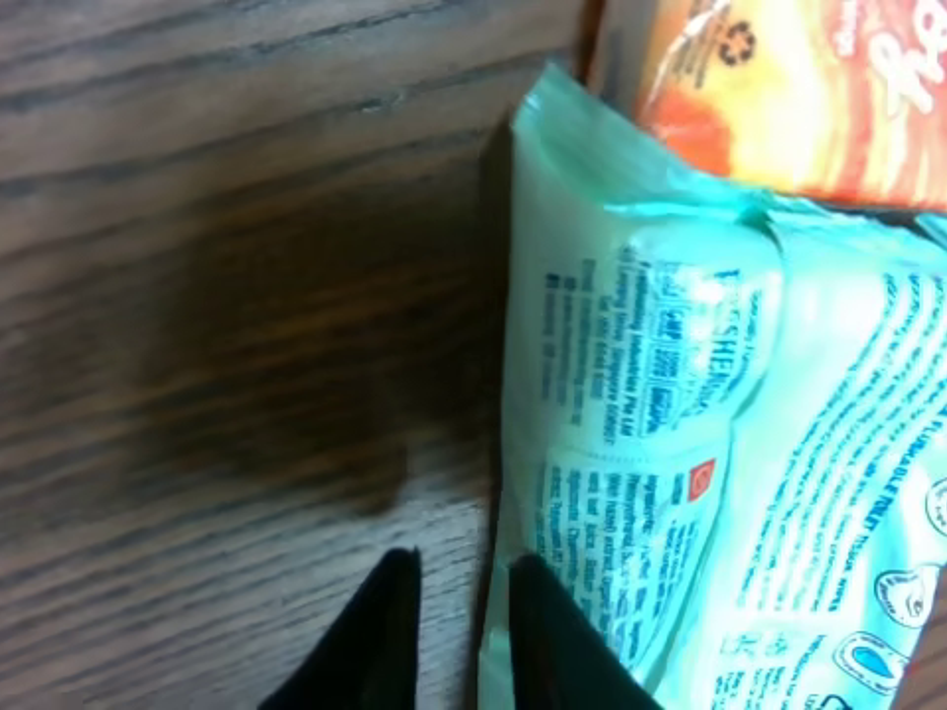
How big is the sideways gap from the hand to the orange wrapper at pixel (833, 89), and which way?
Roughly 4.6 cm right.
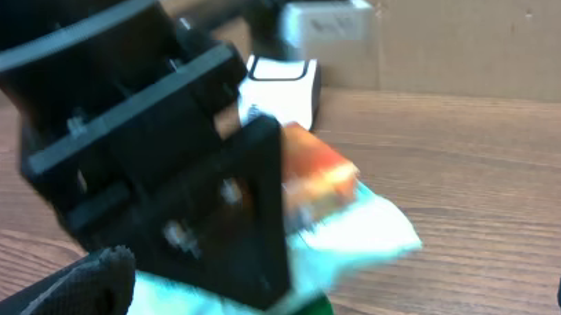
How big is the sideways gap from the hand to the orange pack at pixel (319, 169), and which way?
Roughly 1.4 cm left.
